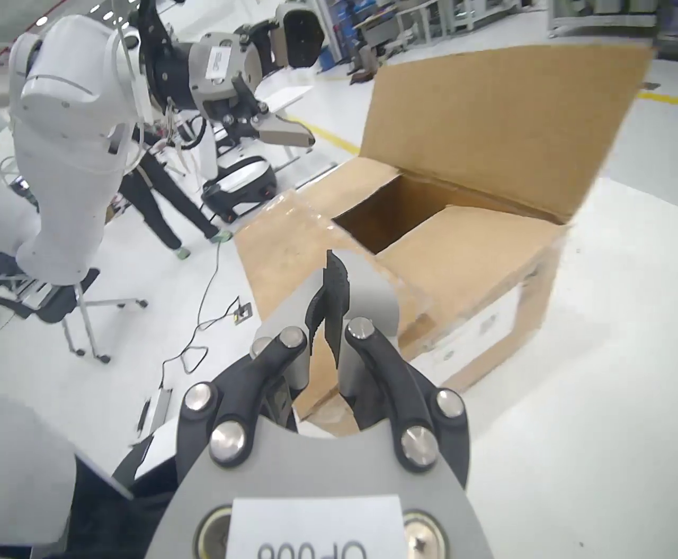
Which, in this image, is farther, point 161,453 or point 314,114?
point 314,114

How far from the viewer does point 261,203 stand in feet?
7.641

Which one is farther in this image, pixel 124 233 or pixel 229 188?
pixel 124 233

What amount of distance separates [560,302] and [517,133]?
0.217 metres

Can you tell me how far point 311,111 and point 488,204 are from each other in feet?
14.113

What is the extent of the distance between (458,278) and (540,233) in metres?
0.068

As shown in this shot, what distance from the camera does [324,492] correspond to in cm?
5.0

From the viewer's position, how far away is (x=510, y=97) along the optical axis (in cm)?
19.2

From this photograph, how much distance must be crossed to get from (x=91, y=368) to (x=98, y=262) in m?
2.152

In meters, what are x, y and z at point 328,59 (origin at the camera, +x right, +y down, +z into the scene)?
(-0.015, -4.595, 5.286)

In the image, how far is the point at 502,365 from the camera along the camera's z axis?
0.898 feet

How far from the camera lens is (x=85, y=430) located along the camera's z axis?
1.336 meters

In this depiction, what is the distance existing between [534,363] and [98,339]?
2666 millimetres

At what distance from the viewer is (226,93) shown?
20.9cm

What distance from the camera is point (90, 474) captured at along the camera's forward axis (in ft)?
1.498

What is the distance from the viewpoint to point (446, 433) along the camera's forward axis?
0.060m

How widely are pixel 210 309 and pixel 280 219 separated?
1.487 m

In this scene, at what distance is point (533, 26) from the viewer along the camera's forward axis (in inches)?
102.18

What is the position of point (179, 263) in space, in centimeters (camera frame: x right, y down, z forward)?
(-131.1, -6.0, 220.6)

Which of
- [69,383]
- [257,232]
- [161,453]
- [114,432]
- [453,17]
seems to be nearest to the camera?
[257,232]

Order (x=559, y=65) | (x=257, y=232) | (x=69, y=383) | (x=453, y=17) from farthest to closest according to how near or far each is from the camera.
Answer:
1. (x=453, y=17)
2. (x=69, y=383)
3. (x=257, y=232)
4. (x=559, y=65)

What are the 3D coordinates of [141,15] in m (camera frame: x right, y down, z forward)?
(-0.151, -0.207, 0.182)

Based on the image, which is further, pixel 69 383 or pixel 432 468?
pixel 69 383
